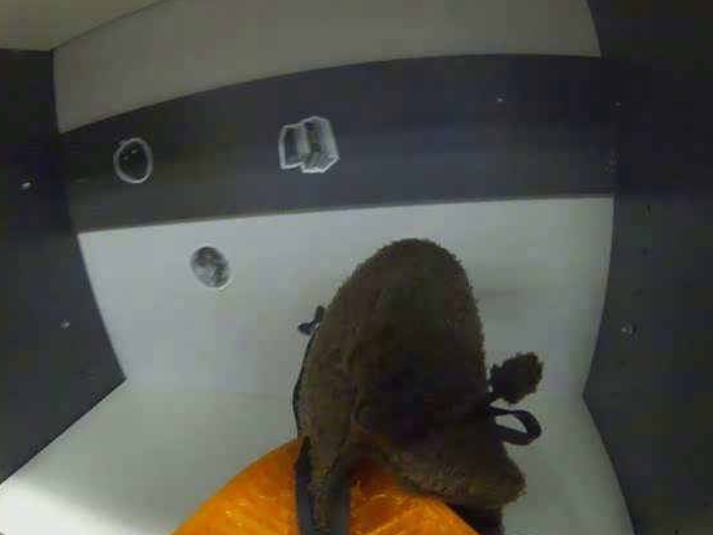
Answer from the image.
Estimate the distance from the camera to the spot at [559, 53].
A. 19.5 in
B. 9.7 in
B.
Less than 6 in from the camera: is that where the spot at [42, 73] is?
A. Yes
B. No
B.
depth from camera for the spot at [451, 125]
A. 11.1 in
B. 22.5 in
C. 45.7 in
A.
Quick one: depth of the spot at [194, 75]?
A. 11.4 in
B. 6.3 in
A.
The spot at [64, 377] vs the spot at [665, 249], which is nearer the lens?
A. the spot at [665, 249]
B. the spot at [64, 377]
A.
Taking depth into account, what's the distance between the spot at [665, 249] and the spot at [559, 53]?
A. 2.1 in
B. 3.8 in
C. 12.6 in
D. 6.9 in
D.
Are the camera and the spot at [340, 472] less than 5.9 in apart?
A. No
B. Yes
B.
